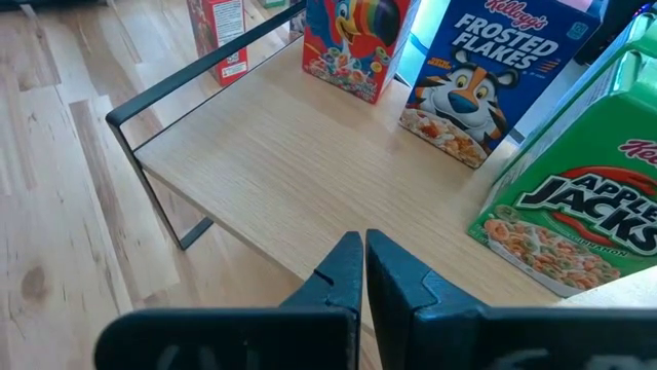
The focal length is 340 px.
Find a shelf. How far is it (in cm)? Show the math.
Pixel: (298, 176)
Edges: (207, 102), (549, 291)
Size in the image = √((549 - 207)² + (291 - 102)²) = 391 px
Real size ≈ 26.9 cm
Distance from the camera = focal length · real size / size in the image = 340 · 26.9 / 391 = 23.4 cm
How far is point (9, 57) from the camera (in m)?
0.438
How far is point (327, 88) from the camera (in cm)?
28.1
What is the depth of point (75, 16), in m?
0.503
